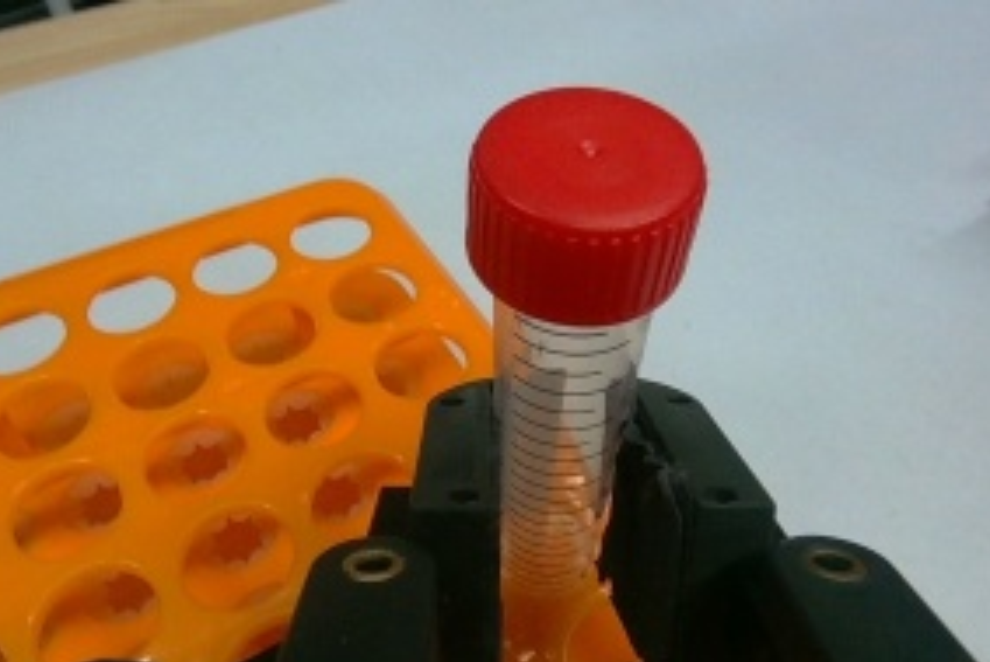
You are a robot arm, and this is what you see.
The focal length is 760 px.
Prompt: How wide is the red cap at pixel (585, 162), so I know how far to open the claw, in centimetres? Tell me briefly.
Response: To fit around the red cap at pixel (585, 162), the fingers should spread 1.7 centimetres.

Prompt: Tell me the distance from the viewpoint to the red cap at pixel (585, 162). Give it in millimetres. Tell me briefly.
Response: The z-distance from the camera to the red cap at pixel (585, 162) is 58 millimetres.

